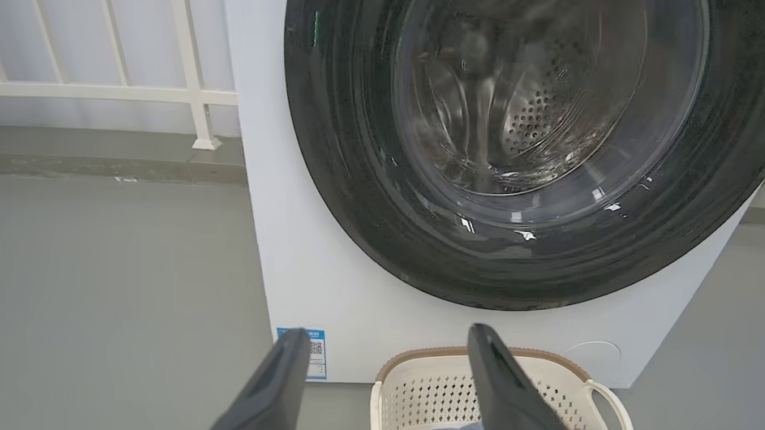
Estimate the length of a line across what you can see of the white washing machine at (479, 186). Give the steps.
Physical span ~ 51.4 cm
Edges: (250, 186), (758, 186)
Apparent span = 758 - 250 = 508 px
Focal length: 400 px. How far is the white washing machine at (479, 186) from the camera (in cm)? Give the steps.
Distance from the camera = focal length * physical span / apparent span = 400 * 51.4 / 508 = 40.5 cm
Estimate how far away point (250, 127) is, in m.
0.386
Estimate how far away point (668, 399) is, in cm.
66.1
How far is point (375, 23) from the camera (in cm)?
33.4
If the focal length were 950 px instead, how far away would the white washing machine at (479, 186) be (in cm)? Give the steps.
Distance from the camera = focal length * physical span / apparent span = 950 * 51.4 / 508 = 96.1 cm
